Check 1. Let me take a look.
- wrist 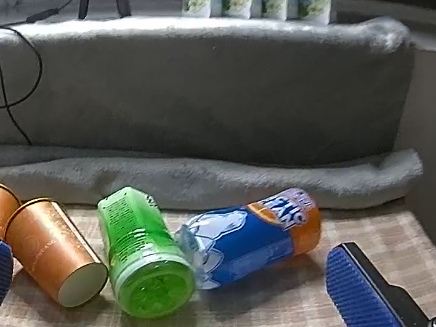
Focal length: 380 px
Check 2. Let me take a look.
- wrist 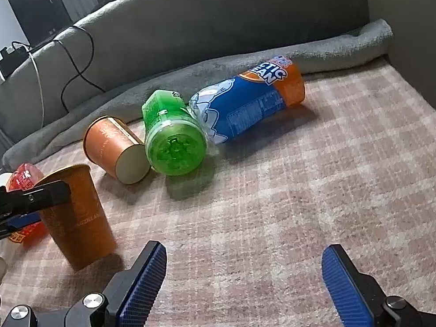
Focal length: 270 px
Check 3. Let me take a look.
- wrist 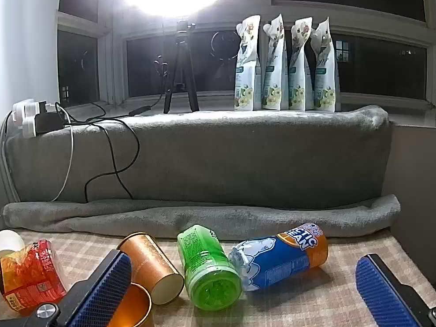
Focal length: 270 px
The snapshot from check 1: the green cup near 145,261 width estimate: 6 centimeters
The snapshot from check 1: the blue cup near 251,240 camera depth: 29 centimeters
